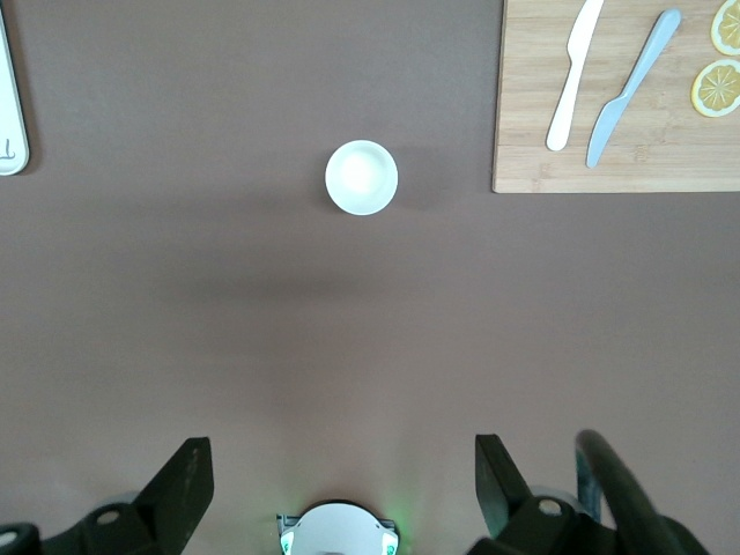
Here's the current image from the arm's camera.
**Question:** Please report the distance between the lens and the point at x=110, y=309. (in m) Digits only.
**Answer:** 0.605

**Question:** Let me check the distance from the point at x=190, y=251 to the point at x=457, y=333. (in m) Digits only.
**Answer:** 0.369

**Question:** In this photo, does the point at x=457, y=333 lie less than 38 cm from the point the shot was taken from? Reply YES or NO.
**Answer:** NO.

